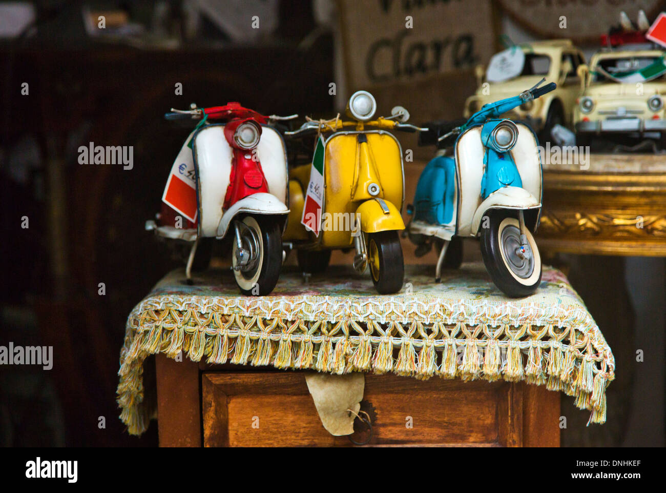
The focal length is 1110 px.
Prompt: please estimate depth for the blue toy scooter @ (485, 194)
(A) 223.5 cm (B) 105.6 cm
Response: B

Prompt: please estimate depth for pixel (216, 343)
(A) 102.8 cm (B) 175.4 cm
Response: A

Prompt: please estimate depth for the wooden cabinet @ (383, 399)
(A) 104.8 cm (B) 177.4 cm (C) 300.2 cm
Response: A

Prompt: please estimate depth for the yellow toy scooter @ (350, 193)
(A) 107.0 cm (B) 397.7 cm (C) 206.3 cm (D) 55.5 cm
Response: A

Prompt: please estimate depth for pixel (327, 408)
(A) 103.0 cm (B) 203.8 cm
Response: A

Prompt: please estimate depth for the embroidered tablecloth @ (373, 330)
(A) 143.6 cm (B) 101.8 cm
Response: B

